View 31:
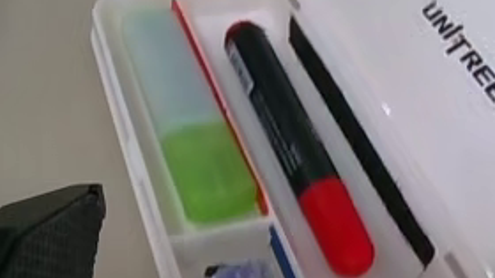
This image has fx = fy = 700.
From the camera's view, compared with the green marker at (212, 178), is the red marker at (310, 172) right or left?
right
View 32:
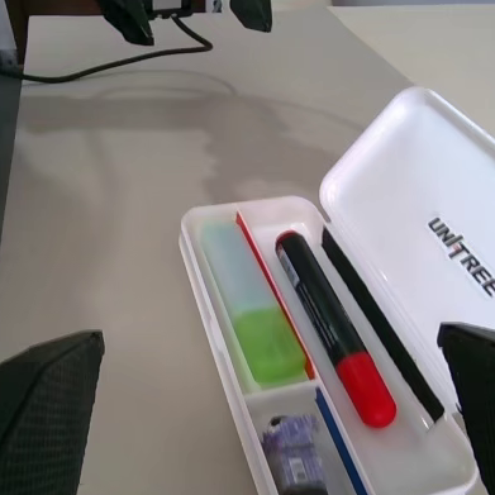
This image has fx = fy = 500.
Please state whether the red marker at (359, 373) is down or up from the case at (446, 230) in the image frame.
down
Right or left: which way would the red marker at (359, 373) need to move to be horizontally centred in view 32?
left
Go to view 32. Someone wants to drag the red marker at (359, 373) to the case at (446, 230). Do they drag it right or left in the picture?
right
